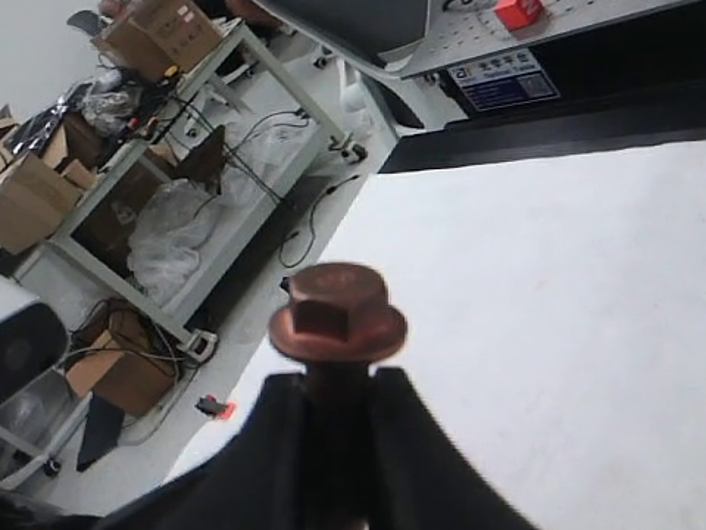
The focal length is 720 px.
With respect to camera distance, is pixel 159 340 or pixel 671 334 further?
pixel 159 340

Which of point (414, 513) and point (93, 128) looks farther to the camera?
point (93, 128)

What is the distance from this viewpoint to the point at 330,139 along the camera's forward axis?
9.486 feet

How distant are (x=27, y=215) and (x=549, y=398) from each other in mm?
1838

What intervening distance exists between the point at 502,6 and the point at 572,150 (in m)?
0.18

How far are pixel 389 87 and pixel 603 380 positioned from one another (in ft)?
3.54

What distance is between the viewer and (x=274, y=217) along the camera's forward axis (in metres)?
2.88

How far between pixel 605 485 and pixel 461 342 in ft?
0.58

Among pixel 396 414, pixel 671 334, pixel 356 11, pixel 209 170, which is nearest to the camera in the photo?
pixel 396 414

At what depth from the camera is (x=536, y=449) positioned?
0.48 m

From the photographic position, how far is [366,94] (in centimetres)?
161.3

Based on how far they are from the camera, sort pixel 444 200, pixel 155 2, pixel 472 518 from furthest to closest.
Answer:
pixel 155 2
pixel 444 200
pixel 472 518

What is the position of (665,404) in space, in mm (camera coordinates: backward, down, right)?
(-443, 81, 184)

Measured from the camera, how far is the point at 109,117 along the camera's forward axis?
2.26 metres

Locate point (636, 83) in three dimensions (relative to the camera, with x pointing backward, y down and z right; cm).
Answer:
(-69.2, -17.4, 27.0)

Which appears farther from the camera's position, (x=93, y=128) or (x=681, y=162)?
(x=93, y=128)

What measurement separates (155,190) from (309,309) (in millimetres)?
2834

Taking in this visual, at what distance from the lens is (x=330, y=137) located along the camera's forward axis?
113.55 inches

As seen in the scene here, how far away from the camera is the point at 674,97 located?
0.62 m

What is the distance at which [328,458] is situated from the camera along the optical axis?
0.351ft

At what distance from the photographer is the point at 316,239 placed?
8.241 feet

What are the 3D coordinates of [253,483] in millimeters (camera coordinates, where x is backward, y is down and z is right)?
(-86, 25, -12)

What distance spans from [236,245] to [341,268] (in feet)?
8.56
